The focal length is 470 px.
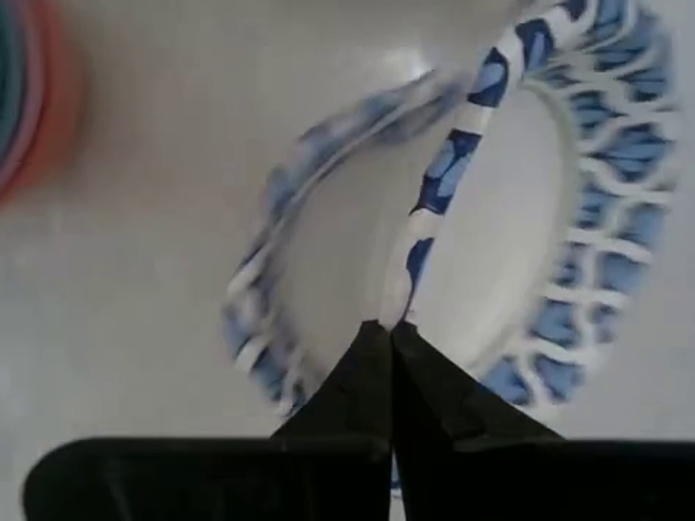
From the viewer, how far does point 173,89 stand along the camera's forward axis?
25.8 cm

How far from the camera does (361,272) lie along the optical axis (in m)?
0.269

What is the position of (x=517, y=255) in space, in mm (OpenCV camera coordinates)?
(98, -3, 270)

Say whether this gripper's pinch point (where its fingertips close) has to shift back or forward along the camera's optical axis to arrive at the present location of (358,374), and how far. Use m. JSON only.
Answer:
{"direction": "back", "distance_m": 0.032}

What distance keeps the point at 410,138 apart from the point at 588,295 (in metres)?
0.133

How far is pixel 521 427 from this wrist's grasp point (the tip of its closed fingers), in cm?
5.1

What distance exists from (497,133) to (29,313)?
0.283m

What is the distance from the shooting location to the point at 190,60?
25.7cm

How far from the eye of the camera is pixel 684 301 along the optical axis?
11.32 inches

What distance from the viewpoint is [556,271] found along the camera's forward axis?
0.266 m

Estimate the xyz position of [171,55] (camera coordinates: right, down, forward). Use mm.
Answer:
(-97, -113, 256)

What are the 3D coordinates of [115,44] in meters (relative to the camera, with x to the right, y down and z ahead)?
(-0.128, -0.119, 0.254)

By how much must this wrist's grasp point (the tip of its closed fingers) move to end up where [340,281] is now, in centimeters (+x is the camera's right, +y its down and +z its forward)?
(-1.3, -0.7, 16.1)

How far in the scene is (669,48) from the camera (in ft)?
0.903

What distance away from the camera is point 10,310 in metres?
0.263

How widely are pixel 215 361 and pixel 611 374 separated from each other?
24.1 cm

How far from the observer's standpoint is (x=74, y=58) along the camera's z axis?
0.253 m

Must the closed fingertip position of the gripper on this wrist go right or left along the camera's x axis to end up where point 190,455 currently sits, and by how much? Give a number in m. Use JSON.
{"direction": "left", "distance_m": 0.021}

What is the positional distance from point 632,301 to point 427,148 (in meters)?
0.158

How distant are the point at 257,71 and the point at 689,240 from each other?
0.277 m

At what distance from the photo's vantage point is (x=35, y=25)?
188 millimetres
